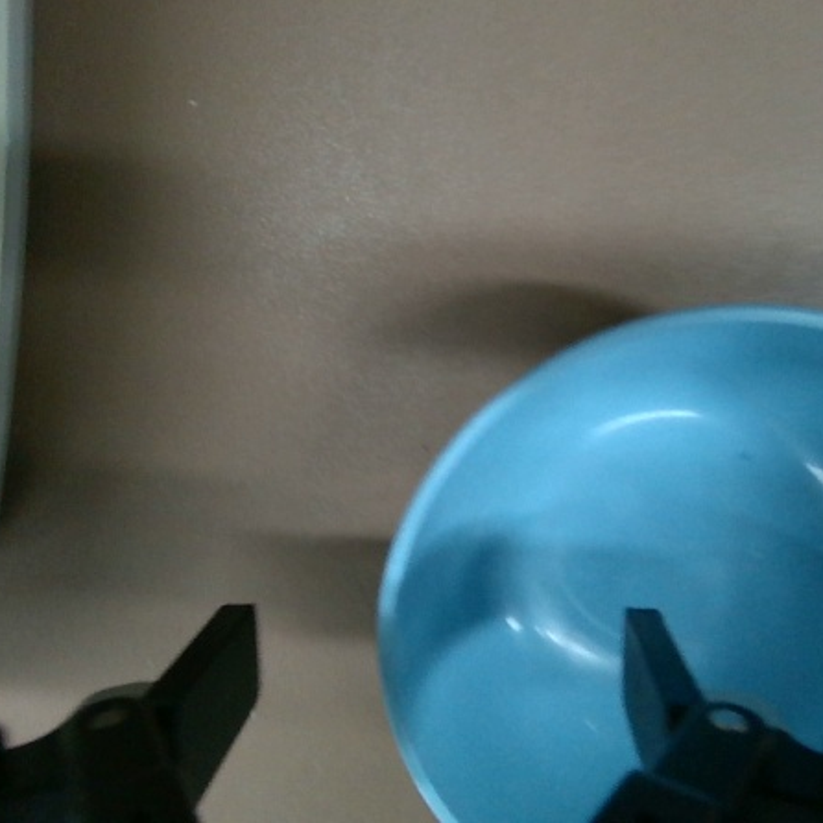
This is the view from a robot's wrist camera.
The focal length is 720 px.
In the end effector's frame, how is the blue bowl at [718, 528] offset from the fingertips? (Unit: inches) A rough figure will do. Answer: The gripper should go 3 in to the right, 1 in up and 1 in forward.
